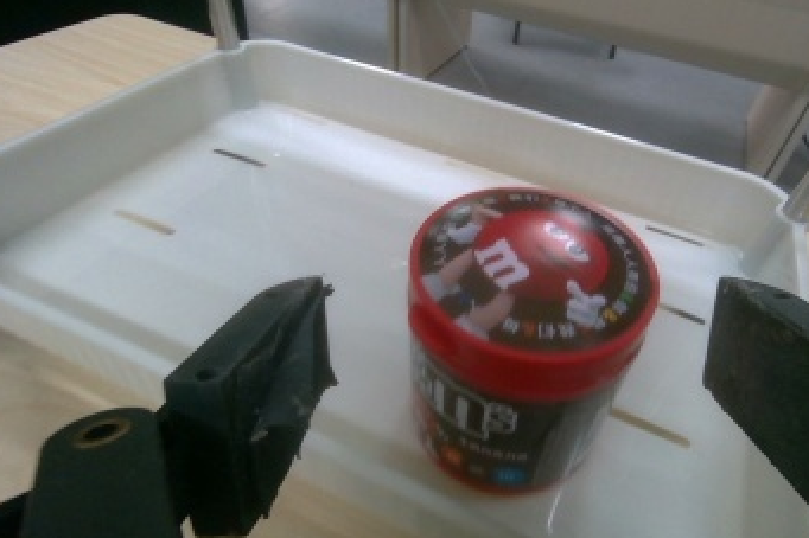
Measure the width of the round jar from the image.
=> 5.6 cm.
Need the round jar's length.
=> 9.0 cm.
What's the camera's distance to the round jar?
=> 11.3 cm.
